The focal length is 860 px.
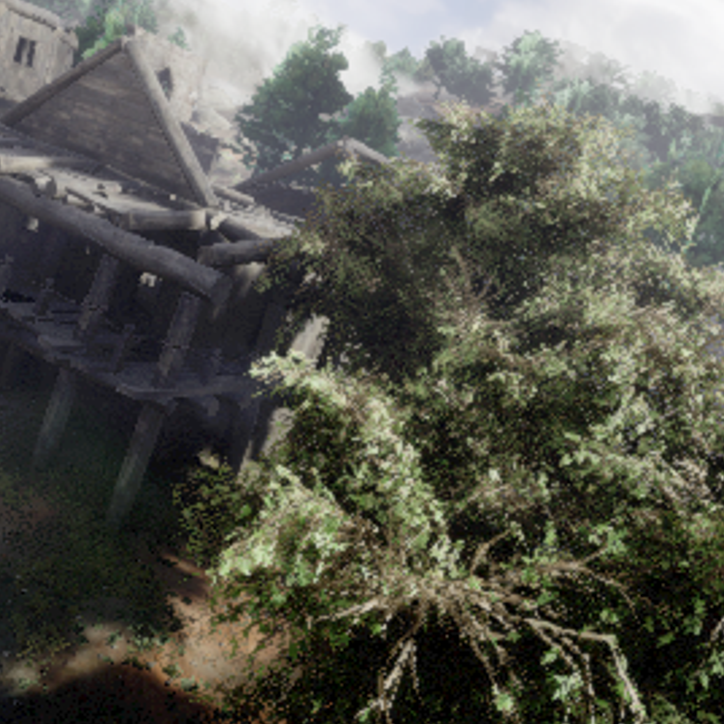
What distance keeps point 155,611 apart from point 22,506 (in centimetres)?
345

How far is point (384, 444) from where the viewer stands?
6398 millimetres

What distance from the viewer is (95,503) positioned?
649 inches

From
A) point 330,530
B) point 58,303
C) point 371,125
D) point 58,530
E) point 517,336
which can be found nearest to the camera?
point 330,530

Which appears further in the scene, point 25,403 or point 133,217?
point 25,403

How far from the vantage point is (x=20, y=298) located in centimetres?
1875

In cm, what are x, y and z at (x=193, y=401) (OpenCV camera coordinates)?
(-318, 69, 1624)

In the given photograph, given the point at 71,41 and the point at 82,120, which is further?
the point at 71,41

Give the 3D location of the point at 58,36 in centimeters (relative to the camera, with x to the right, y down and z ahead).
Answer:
(-1083, -1166, 2990)

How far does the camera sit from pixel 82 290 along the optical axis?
2021 cm

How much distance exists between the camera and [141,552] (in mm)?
15860

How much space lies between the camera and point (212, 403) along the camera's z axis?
52.8ft

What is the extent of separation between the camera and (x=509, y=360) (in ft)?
29.1

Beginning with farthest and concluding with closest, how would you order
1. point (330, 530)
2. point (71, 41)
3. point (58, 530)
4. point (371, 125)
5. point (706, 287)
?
point (371, 125) → point (71, 41) → point (58, 530) → point (706, 287) → point (330, 530)

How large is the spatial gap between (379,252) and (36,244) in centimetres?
1080

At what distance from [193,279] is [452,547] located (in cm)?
1009

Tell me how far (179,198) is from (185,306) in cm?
443

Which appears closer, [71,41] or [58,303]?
[58,303]

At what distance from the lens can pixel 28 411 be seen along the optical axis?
64.6 ft

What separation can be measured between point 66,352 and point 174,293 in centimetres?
293

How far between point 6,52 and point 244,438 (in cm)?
1925

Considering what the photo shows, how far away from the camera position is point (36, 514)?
15469mm

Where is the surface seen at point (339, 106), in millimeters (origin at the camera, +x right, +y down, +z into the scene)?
(-1276, -14163, 46788)
